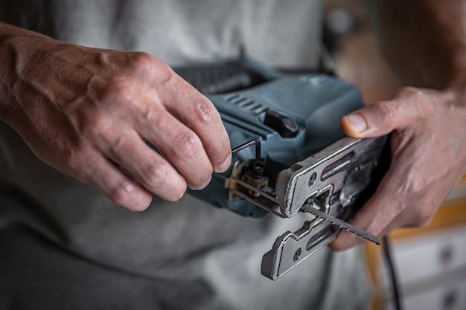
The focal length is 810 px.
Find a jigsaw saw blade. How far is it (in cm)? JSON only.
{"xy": [342, 224], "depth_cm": 62.1}
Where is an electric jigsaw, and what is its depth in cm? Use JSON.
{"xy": [289, 154], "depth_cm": 65.9}
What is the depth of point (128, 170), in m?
0.58
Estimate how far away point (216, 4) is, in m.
0.82
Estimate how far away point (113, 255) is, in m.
0.79
